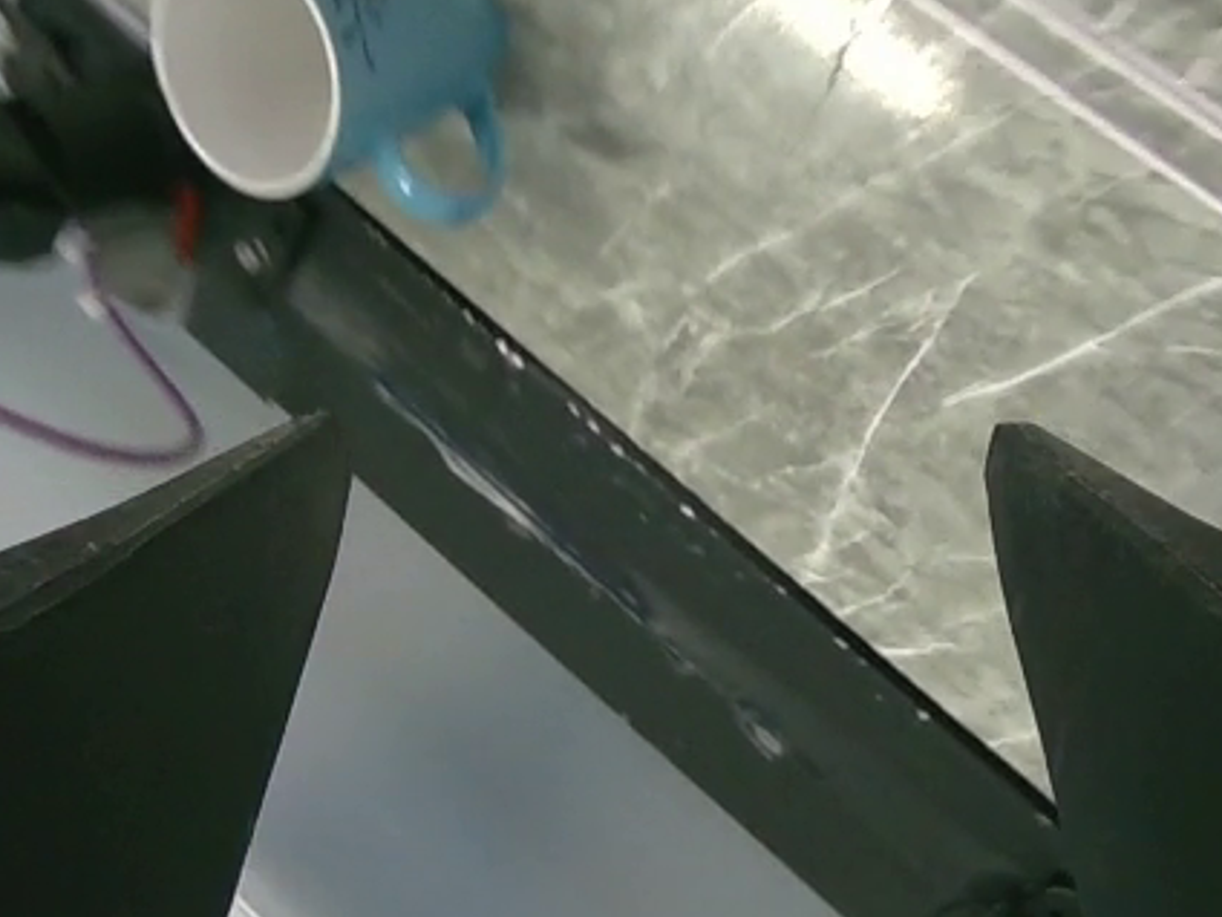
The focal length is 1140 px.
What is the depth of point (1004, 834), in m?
0.44
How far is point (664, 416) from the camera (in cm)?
45.6
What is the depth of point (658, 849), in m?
0.53
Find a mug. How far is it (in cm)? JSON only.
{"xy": [373, 36], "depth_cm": 35.4}
